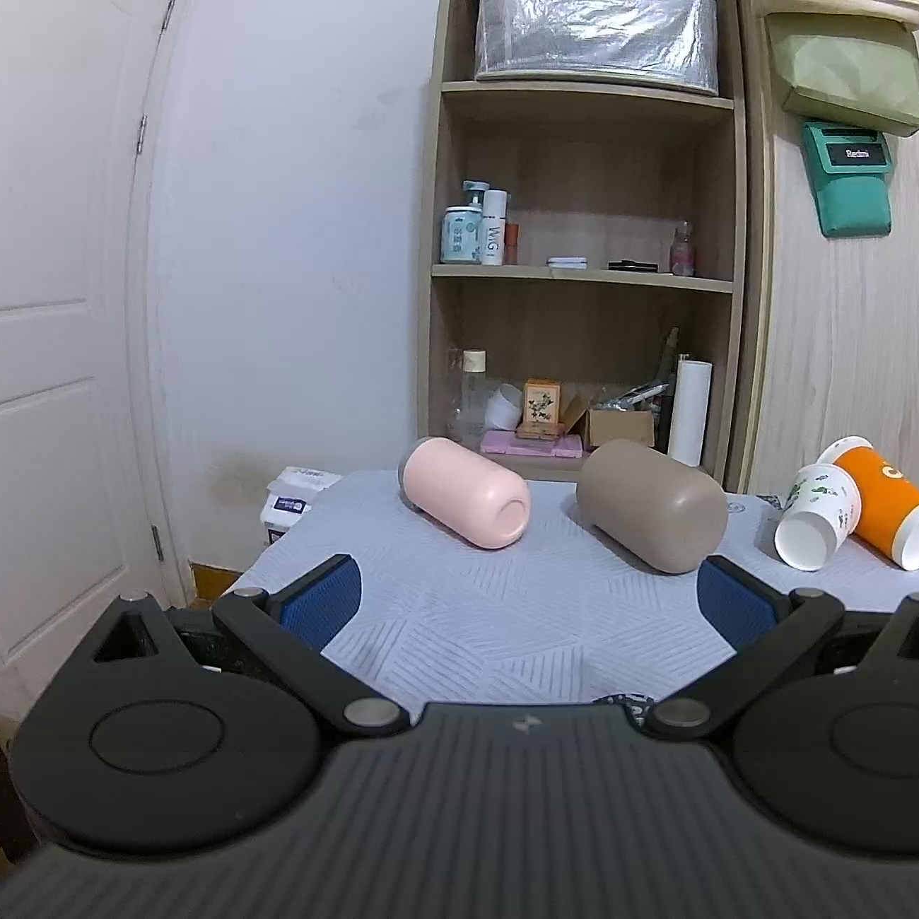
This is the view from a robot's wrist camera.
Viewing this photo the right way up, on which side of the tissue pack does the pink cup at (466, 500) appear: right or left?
right
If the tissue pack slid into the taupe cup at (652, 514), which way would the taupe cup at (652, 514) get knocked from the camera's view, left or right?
right
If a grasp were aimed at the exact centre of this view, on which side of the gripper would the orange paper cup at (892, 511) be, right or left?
right
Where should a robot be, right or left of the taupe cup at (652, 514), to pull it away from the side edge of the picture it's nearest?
left
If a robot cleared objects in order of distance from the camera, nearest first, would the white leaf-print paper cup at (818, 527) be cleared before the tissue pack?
yes
